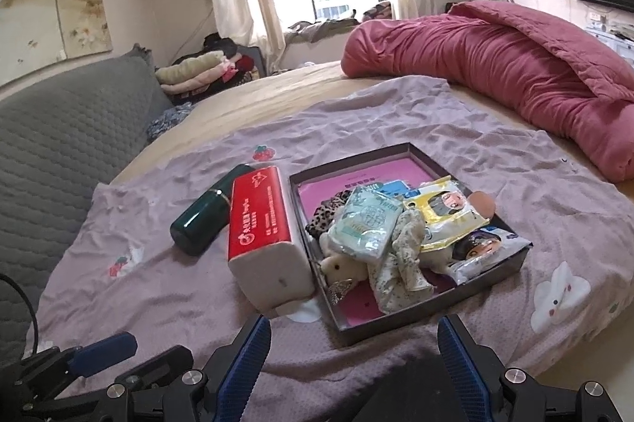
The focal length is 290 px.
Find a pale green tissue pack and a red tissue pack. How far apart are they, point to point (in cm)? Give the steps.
Pale green tissue pack: at (362, 226), depth ≈ 27.1 cm
Red tissue pack: at (263, 221), depth ≈ 29.8 cm
Gap across the image ≈ 10.5 cm
Depth gap = 29.8 - 27.1 = 2.7 cm
Total distance = √(gap across the image² + depth gap²) = √(10.5² + 2.7²) = 10.8 cm
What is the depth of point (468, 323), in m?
0.273
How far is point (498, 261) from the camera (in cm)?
27.0
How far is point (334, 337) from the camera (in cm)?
28.2
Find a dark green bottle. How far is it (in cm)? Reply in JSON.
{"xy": [205, 216], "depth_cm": 41.2}
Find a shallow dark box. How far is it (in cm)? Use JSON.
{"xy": [362, 336], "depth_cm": 26.0}
